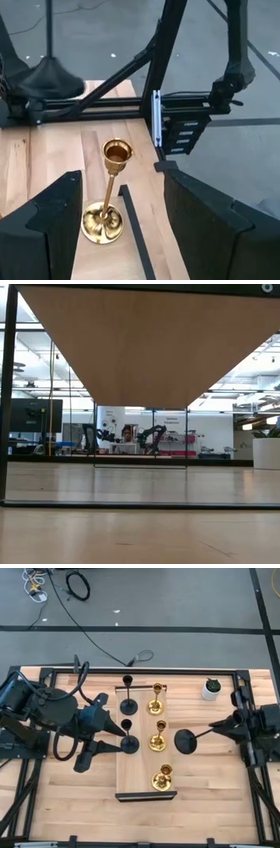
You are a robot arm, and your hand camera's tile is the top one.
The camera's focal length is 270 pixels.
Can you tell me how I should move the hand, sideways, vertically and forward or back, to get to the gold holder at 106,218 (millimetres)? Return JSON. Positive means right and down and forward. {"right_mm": -3, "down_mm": 216, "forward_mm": 257}
